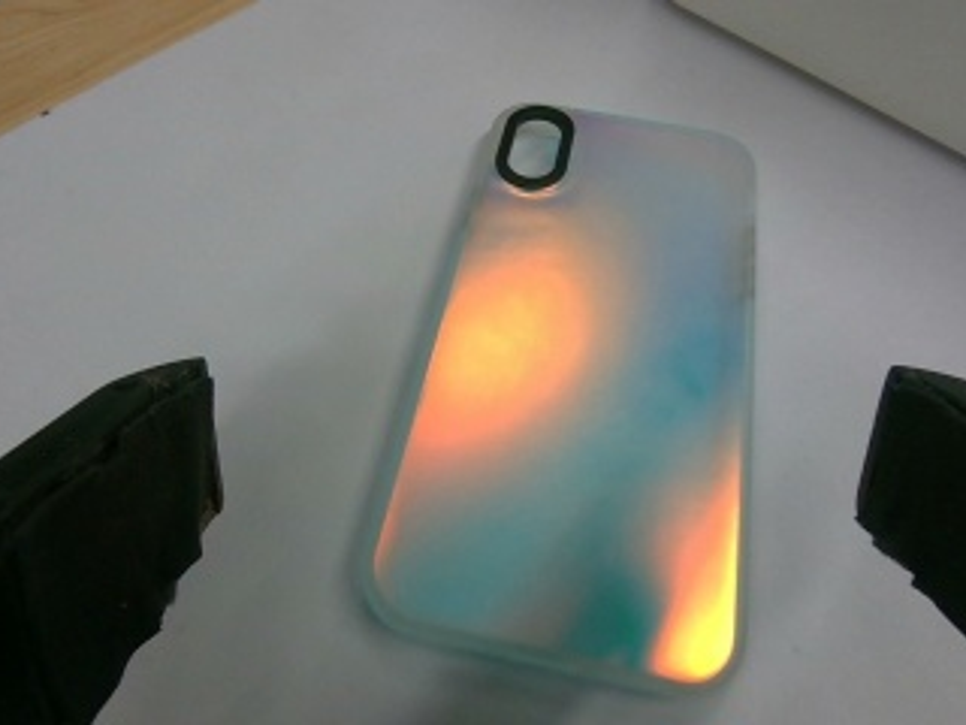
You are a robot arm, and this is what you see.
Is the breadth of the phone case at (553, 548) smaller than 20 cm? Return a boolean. true
